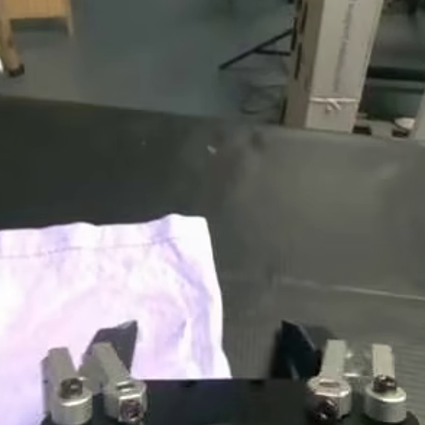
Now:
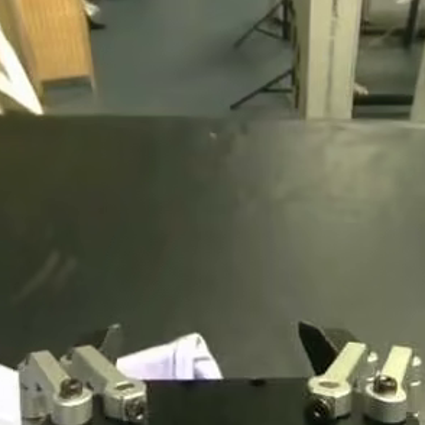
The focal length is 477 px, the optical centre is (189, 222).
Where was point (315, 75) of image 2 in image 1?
[326, 46]
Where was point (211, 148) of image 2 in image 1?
[209, 172]
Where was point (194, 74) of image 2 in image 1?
[182, 25]
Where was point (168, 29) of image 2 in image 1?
out of view
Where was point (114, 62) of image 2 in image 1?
[95, 4]
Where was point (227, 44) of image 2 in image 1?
out of view
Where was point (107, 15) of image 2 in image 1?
out of view
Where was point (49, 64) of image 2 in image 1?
out of view
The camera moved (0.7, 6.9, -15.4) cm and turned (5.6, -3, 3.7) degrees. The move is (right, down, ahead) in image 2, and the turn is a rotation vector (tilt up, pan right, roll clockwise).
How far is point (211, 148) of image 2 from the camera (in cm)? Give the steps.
In image 1: (209, 172)
Lens distortion: small
Corrected for the turn = (209, 172) rotated by (-5.6, 3, -3.7) degrees = (232, 217)
Parallax in y = 217 - 148 = 69 px
Pixels from centre = 217 - 222 = -5 px
Depth = (focal length · move down - pixels from centre · move ahead) / parallax = (477 · 6.9 - (-5) · (-15.4)) / 69 = (3291.3 - 77) / 69 = 3214.3 / 69 = 46.6 cm
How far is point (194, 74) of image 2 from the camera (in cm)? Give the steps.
In image 1: (182, 25)
Lens distortion: small
Corrected for the turn = (182, 25) rotated by (-5.6, 3, -3.7) degrees = (196, 78)
Parallax in y = 78 - 74 = 4 px, too small to triangulate
Estimated depth ≈ 277.8 cm
